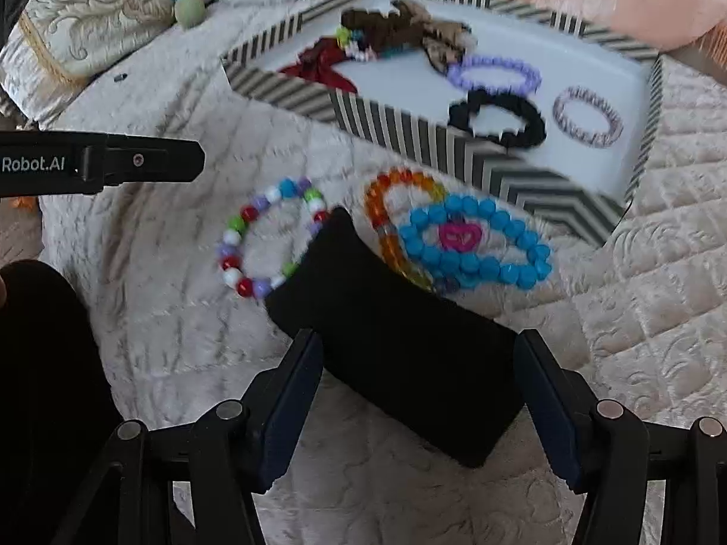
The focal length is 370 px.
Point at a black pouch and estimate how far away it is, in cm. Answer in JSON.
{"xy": [431, 362], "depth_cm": 12.2}
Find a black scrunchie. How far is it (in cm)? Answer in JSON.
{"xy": [460, 112], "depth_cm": 22.3}
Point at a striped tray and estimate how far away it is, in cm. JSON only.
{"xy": [543, 193], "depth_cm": 17.2}
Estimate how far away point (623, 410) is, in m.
0.070
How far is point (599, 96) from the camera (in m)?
0.254
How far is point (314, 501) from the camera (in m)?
0.115
